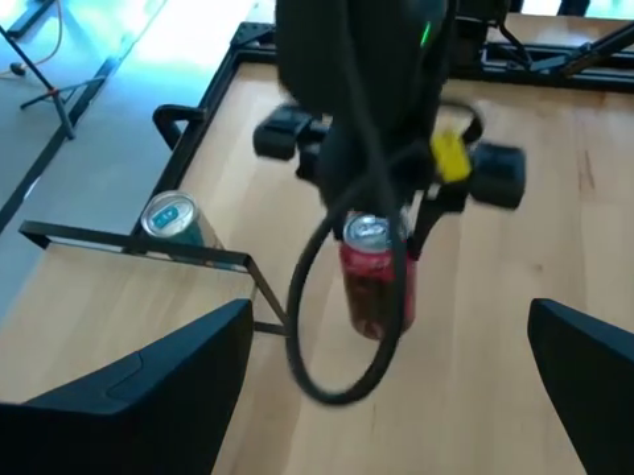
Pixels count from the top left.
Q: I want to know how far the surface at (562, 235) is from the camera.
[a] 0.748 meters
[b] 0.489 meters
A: [b] 0.489 meters
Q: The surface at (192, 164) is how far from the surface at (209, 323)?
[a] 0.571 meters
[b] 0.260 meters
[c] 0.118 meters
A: [a] 0.571 meters
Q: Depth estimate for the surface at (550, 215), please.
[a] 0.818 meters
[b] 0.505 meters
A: [b] 0.505 meters
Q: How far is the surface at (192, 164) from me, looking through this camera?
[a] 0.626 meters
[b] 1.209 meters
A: [a] 0.626 meters
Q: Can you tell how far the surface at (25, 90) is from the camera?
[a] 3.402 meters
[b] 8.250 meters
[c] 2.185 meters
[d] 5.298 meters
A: [c] 2.185 meters
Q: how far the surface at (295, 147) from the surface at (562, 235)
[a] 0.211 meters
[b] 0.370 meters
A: [b] 0.370 meters
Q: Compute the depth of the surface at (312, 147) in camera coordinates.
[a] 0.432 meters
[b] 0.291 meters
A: [b] 0.291 meters
